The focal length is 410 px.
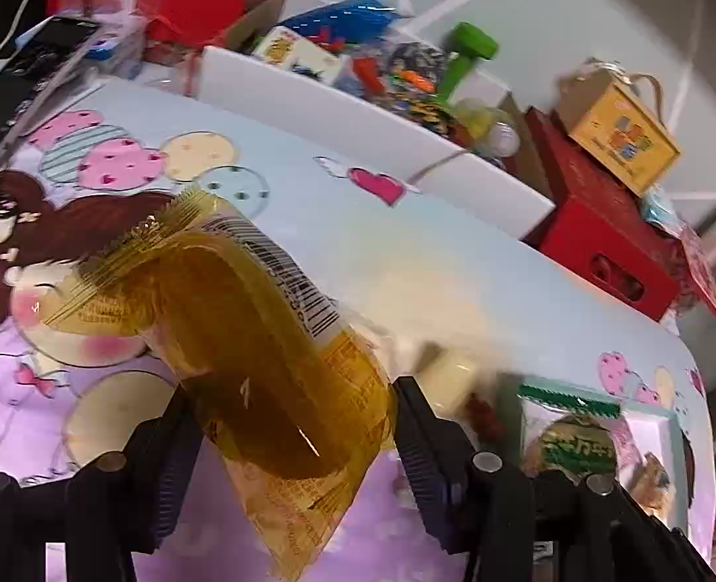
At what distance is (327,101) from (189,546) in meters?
0.375

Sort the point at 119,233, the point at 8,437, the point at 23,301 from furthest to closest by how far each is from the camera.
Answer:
the point at 119,233 > the point at 23,301 > the point at 8,437

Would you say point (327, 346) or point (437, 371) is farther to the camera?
point (437, 371)

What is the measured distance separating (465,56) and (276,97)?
0.358 meters

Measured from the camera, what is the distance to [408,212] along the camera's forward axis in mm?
357

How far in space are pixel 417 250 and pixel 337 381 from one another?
253mm

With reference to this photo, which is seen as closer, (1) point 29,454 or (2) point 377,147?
(1) point 29,454

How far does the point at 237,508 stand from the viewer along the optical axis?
0.595ft

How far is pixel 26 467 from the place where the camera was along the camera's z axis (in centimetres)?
13.8

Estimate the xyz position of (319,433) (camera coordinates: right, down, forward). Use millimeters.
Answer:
(-8, 33, 90)

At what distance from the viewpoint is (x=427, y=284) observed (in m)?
0.320

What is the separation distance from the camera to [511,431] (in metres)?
0.262

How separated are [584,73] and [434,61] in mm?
266

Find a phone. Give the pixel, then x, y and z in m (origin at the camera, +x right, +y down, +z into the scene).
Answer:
(27,80), at (-0.262, -0.175, 0.213)

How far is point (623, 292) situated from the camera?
538 mm

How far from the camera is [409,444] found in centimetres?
9.9

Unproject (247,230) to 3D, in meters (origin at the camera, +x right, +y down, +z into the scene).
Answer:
(-0.029, -0.016, 0.104)

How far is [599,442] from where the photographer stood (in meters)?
0.164

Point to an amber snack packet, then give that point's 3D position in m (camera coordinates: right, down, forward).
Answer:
[258,356], at (-0.023, 0.015, 0.090)
